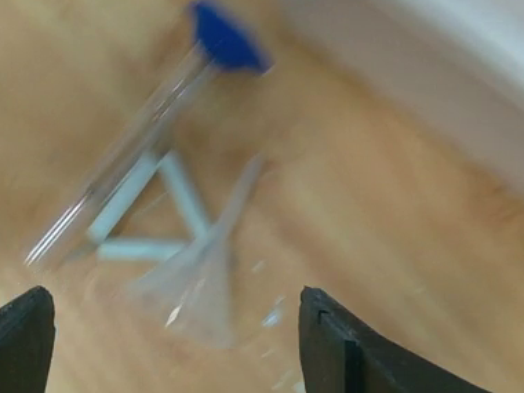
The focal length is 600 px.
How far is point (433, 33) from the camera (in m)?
0.20
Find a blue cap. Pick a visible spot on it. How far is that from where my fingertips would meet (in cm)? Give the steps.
Where the fingertips would meet: at (176, 302), depth ≈ 14.9 cm
Blue cap: at (232, 48), depth ≈ 30.9 cm
Forward = object depth − fingertip depth = 30.9 − 14.9 = 16.0 cm
Right of the fingertips ≈ 2.3 cm
Down from the fingertips ≈ -11.1 cm
Total distance = √(forward² + right² + down²) = √(16.0² + 2.3² + (-11.1)²) = 19.6 cm
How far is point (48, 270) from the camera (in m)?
0.34
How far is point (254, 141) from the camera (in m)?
0.34
